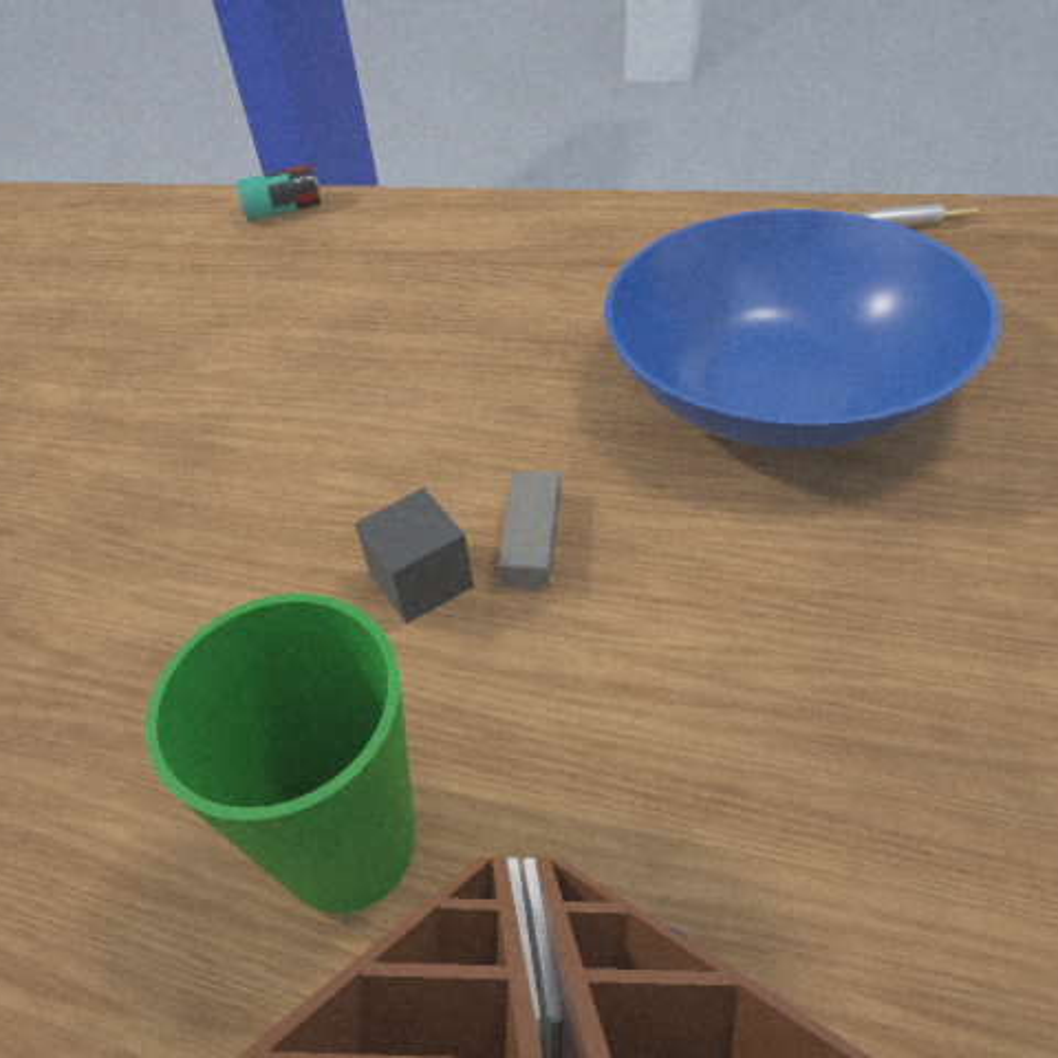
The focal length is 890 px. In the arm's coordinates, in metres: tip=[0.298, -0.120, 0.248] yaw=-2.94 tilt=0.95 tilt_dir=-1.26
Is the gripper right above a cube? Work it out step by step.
Cube: at (415, 554)
Where the gripper would land if it went straight down: below the image
Error right in the image ≈ -0.038 m
Error up in the image ≈ 0.176 m
Image right, in the arm's axes = (cos(yaw), sin(yaw)) = (cos(-2.94), sin(-2.94)) = (-0.980, -0.200)
Image up, in the arm's axes = (-sin(yaw), cos(yaw)) = (0.200, -0.980)
Move = error right × image right + error up × image up = -0.038 × (-0.980, -0.200) + 0.176 × (0.200, -0.980) = (0.072, -0.165) m
Target = tip + move = (0.298, -0.120) + (0.072, -0.165) = (0.370, -0.285) m
Distance to move = √(0.072² + (-0.165)²) = 0.180 m
Lined up (within 0.02 m)? 0.180 ≥ 0.02, so no
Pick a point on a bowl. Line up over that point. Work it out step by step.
Bowl: at (801, 325)
Where the gripper would land if it went straight down: below the image
Error right in the image ≈ 0.139 m
Error up in the image ≈ 0.325 m
Image right, in the arm's axes = (cos(yaw), sin(yaw)) = (cos(-2.94), sin(-2.94)) = (-0.980, -0.200)
Image up, in the arm's axes = (-sin(yaw), cos(yaw)) = (0.200, -0.980)
Move = error right × image right + error up × image up = 0.139 × (-0.980, -0.200) + 0.325 × (0.200, -0.980) = (-0.071, -0.346) m
Target = tip + move = (0.298, -0.120) + (-0.071, -0.346) = (0.227, -0.466) m
Distance to move = √((-0.071)² + (-0.346)²) = 0.353 m
Lined up before the move (within 0.02 m)? 0.353 ≥ 0.02, so no
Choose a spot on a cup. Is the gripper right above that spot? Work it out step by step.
Cup: at (285, 737)
Where the gripper would land if it went straight down: below the image
Error right in the image ≈ -0.077 m
Error up in the image ≈ 0.102 m
Image right, in the arm's axes = (cos(yaw), sin(yaw)) = (cos(-2.94), sin(-2.94)) = (-0.980, -0.200)
Image up, in the arm's axes = (-sin(yaw), cos(yaw)) = (0.200, -0.980)
Move = error right × image right + error up × image up = -0.077 × (-0.980, -0.200) + 0.102 × (0.200, -0.980) = (0.096, -0.085) m
Target = tip + move = (0.298, -0.120) + (0.096, -0.085) = (0.394, -0.205) m
Distance to move = √(0.096² + (-0.085)²) = 0.128 m
Lined up (within 0.02 m)? 0.128 ≥ 0.02, so no
